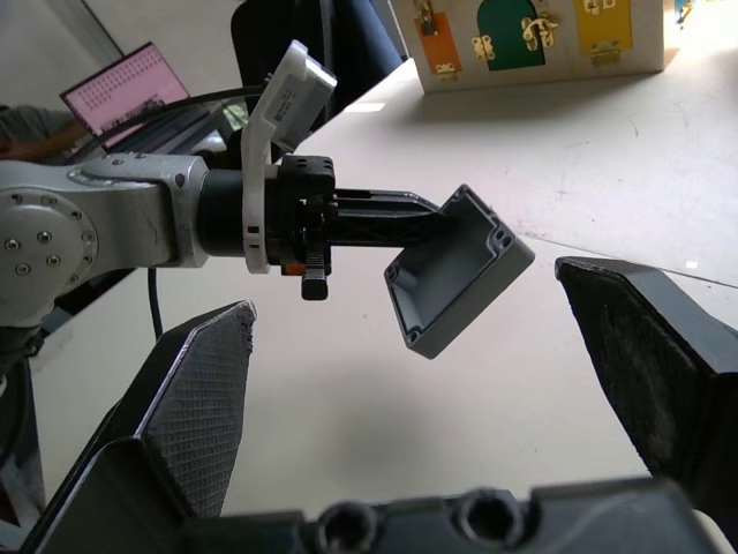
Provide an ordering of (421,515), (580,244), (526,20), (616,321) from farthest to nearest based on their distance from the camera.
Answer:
(526,20) → (580,244) → (616,321) → (421,515)

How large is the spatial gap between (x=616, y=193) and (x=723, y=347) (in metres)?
0.294

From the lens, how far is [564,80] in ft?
1.494

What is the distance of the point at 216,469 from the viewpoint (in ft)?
0.245

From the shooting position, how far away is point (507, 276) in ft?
0.619

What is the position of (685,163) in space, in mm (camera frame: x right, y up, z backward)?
(221, 79, -307)

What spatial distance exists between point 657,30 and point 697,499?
0.443 m

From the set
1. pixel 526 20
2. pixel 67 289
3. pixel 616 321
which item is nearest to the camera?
pixel 616 321

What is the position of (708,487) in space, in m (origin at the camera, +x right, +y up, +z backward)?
(0.048, -0.030, -0.062)

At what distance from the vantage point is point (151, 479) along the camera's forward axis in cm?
6.2

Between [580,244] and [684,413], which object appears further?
[580,244]

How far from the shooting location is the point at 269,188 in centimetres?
21.2

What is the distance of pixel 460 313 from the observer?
197mm

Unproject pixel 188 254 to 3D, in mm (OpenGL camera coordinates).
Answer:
(-90, 10, -222)

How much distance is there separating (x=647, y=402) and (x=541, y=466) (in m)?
0.149

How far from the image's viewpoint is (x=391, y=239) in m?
0.226

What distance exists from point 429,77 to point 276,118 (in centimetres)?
43.4

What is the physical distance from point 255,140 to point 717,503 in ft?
0.628

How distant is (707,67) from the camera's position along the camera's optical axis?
37.3 centimetres

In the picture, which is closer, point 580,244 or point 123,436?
point 123,436

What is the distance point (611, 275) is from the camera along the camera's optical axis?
8.1 cm

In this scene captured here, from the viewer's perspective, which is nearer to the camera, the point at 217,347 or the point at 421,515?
the point at 421,515

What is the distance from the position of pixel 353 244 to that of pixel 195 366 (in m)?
0.156
